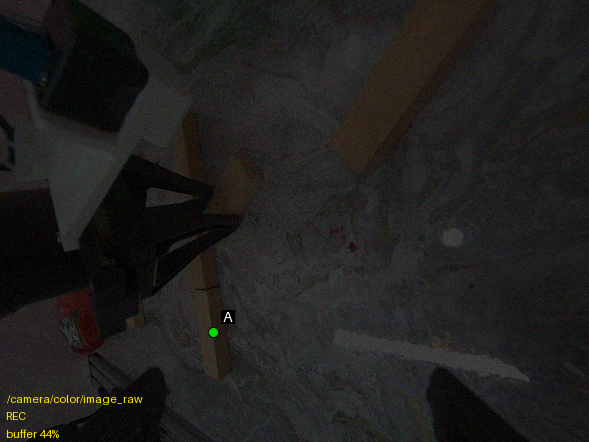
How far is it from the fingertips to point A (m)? Around 0.166 m, I'd say.
